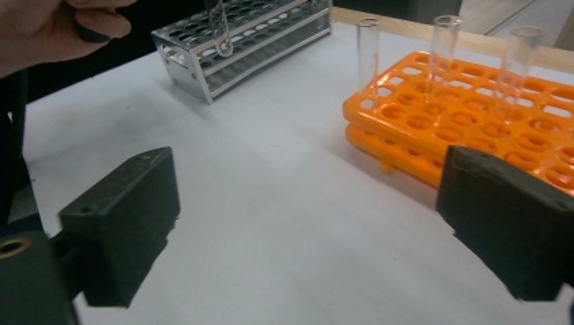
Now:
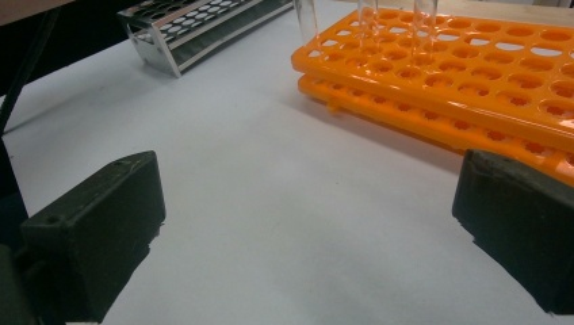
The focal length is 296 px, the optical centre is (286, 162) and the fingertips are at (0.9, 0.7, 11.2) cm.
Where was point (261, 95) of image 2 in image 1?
[302, 136]
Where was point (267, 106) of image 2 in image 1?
[309, 150]
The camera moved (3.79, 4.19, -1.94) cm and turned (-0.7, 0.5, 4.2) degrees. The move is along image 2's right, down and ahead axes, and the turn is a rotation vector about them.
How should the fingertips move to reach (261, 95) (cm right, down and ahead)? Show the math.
Match in image 1: (302, 136)
Lens distortion: small
Without the rotation = (302, 136) rotated by (0.7, -0.5, -4.2) degrees = (297, 131)
Parallax in x = 297 − 261 = 36 px
Pixels from centre = 297 − 286 = 11 px
Depth = (focal length × move right − pixels from centre × move ahead) ÷ parallax = (296 × 3.79 − 11 × (-1.94)) ÷ 36 = (1121.84 − (-21.34)) ÷ 36 = 1143.18 ÷ 36 = 31.8 cm
Right of the camera = (x − centre x) × depth ÷ focal length = (261 − 286) × 31.8 ÷ 296 = -2.7 cm
Down from the camera = (y − centre y) × depth ÷ focal length = (95 − 162) × 31.8 ÷ 296 = -7.2 cm
Offset = (right, down, depth) − fingertips = (-2.7, -7.2, 31.8) − (0.9, 0.7, 11.2) = (-3.6, -7.9, 20.6) cm
Would closing now pinch that exact spot? no
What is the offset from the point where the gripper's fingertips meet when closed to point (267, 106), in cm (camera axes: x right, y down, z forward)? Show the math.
Match in image 1: (309, 150)
Lens distortion: small
Without the rotation = (309, 150) rotated by (0.7, -0.5, -4.2) degrees = (305, 145)
Parallax in y = 145 − 106 = 39 px
Pixels from centre = 145 − 162 = -17 px
Depth = (focal length × move down − pixels from centre × move ahead) ÷ parallax = (296 × 4.19 − (-17) × (-1.94)) ÷ 39 = (1240.24 − 32.98) ÷ 39 = 1207.26 ÷ 39 = 31.0 cm
Right of the camera = (x − centre x) × depth ÷ focal length = (267 − 286) × 31.0 ÷ 296 = -2.0 cm
Down from the camera = (y − centre y) × depth ÷ focal length = (106 − 162) × 31.0 ÷ 296 = -5.9 cm
Offset = (right, down, depth) − fingertips = (-2.0, -5.9, 31.0) − (0.9, 0.7, 11.2) = (-2.9, -6.6, 19.8) cm
Would closing now pinch that exact spot? no
